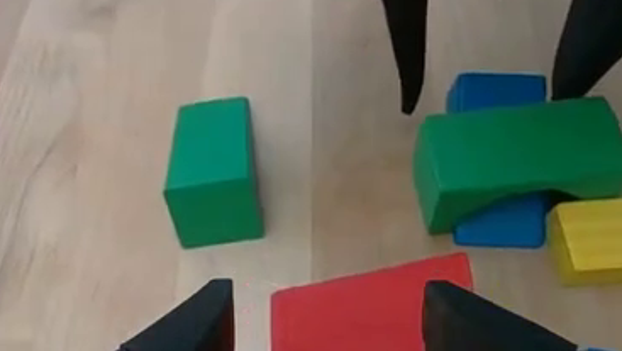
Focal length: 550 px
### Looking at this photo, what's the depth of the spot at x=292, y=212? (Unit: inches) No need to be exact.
The depth is 8 inches.

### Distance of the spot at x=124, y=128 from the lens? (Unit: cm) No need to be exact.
22 centimeters, roughly.

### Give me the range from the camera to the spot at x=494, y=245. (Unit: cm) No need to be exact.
Depth: 19 centimeters.

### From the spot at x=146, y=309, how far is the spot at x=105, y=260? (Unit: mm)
roughly 26 millimeters

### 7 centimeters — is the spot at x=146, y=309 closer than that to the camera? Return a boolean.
false

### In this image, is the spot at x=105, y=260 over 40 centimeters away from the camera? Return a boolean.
false

